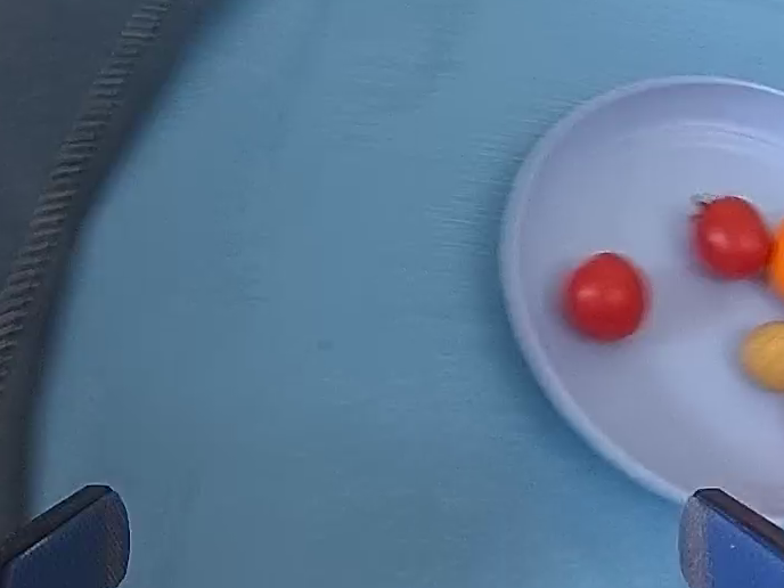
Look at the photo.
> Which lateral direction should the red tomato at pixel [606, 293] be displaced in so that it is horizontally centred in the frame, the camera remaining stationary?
left
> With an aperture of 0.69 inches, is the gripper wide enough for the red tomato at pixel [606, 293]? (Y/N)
N
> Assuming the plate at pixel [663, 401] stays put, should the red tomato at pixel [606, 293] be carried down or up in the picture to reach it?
down
